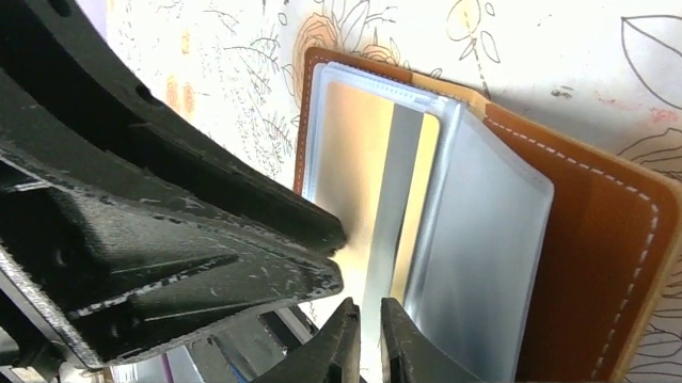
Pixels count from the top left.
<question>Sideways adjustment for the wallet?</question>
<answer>Just about 5.2 centimeters right.</answer>
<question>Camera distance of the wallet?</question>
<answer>Maybe 9.4 centimeters.</answer>
